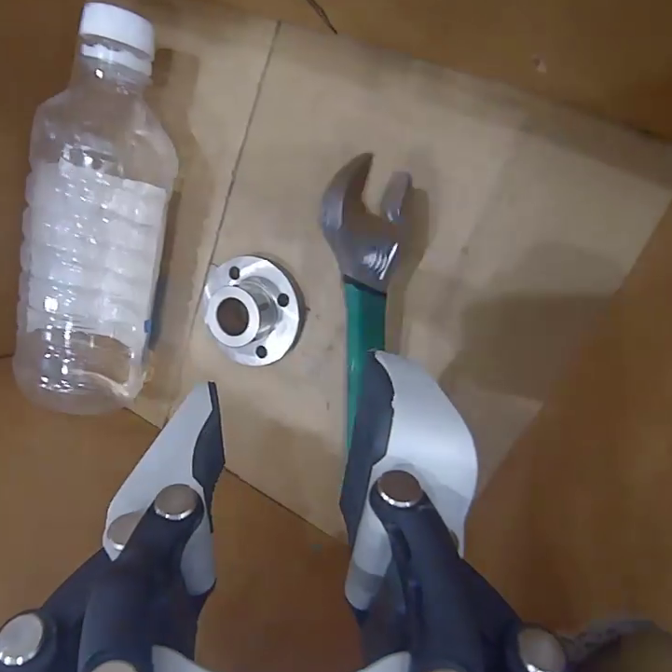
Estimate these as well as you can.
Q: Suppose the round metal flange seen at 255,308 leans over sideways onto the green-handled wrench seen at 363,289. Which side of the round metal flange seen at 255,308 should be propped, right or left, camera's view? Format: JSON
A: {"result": "right"}
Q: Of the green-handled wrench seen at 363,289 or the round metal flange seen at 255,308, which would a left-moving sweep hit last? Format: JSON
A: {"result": "the round metal flange"}
